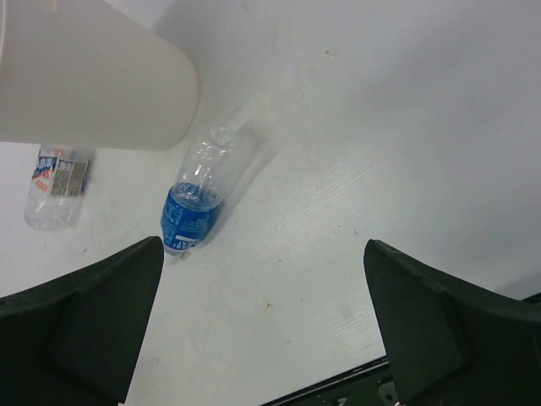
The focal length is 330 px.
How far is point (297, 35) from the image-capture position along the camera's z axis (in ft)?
1.30

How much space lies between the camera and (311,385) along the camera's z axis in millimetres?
401

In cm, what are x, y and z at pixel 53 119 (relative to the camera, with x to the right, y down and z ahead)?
(-20.5, -7.8, 31.4)

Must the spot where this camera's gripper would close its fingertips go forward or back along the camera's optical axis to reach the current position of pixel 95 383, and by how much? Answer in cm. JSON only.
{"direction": "back", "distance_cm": 5.8}

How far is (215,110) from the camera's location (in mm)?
453

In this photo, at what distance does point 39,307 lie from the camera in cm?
7.1

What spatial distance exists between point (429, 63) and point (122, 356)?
0.36m

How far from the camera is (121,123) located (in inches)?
14.91

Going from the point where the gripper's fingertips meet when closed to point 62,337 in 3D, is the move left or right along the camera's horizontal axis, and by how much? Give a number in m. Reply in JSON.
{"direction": "left", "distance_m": 0.045}

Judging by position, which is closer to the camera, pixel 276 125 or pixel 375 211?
pixel 375 211

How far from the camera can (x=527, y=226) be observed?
0.30 metres

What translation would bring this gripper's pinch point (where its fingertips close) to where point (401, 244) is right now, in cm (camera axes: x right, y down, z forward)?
(14.2, 2.6, 19.9)

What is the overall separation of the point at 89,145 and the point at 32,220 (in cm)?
28.3

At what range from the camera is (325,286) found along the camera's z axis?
1.274 feet

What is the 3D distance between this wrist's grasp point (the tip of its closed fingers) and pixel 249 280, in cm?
30.0

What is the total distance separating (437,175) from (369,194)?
0.07 metres

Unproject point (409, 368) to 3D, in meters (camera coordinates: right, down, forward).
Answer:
(0.044, 0.052, 0.103)

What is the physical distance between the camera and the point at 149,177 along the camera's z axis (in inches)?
20.27

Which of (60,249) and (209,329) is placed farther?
(60,249)

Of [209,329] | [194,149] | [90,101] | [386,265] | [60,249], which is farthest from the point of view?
[60,249]

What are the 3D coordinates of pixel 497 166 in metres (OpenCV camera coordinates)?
(0.214, -0.033, 0.307)

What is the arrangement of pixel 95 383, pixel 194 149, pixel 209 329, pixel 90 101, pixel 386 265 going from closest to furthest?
pixel 95 383, pixel 386 265, pixel 90 101, pixel 194 149, pixel 209 329

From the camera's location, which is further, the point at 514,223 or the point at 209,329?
the point at 209,329

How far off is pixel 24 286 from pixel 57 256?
5.69 inches

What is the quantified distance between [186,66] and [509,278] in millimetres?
446

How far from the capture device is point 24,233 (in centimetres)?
68.8

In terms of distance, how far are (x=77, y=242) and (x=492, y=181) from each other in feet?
2.10
